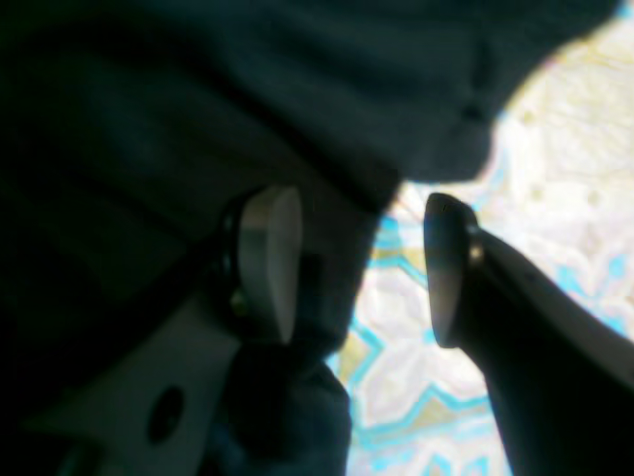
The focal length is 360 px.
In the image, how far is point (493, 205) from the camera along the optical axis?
0.154 metres

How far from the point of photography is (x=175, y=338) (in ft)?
0.225

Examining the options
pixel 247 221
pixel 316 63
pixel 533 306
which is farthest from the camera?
pixel 316 63

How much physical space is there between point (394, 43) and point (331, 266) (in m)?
0.089

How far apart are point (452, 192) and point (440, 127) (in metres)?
0.027

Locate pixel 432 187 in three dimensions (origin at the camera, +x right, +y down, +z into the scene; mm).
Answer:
(48, -21, 144)

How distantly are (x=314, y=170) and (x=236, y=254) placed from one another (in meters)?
0.054

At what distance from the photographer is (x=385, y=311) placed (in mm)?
148

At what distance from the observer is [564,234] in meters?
0.163

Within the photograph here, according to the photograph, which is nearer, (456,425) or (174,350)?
(174,350)

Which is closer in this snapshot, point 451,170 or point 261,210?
point 261,210

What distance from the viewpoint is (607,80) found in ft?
0.526

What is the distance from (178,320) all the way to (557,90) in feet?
0.595

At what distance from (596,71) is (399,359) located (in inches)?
6.47

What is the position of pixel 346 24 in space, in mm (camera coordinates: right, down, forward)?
(11, -76, 129)

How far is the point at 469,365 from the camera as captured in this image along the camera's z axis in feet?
0.513

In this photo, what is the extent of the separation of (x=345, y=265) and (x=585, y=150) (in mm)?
132

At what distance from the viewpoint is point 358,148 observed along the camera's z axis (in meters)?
0.127

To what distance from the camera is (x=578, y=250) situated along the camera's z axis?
0.165m

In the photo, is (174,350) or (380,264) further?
(380,264)

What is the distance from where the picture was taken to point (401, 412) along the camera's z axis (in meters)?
0.152

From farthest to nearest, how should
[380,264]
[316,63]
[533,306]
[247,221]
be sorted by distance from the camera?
[380,264]
[316,63]
[247,221]
[533,306]

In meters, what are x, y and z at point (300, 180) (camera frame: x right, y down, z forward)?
(-0.005, -0.020, 0.126)
